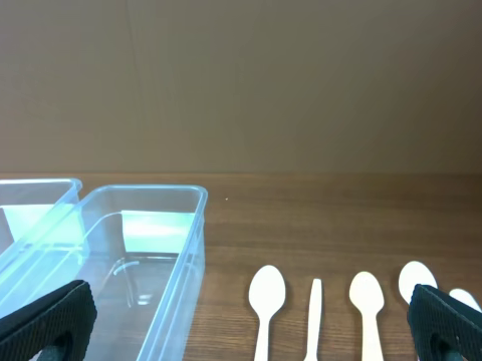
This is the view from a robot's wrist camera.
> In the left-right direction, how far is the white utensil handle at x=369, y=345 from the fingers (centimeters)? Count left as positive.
-10.5
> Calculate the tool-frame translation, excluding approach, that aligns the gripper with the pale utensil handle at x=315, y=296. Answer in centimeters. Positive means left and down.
-6.7, 18.5
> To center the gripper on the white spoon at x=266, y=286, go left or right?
right
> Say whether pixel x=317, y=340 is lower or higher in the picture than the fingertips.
lower
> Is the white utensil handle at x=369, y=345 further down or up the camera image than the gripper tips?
down
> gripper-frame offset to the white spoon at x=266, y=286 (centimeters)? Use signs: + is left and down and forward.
-1.5, 17.4, 19.4
